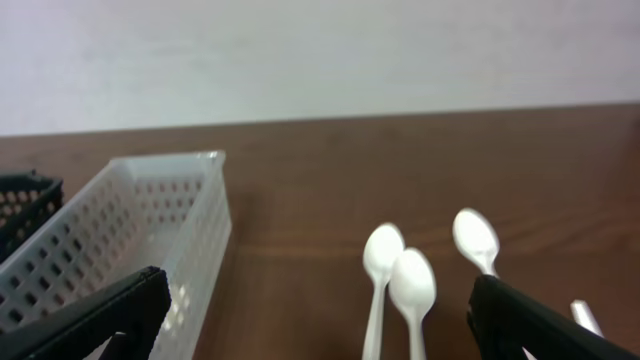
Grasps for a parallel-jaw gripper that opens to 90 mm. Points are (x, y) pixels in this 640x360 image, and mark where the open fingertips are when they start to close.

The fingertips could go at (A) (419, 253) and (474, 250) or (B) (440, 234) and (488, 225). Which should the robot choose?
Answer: B

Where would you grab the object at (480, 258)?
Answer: [[431, 228], [521, 249]]

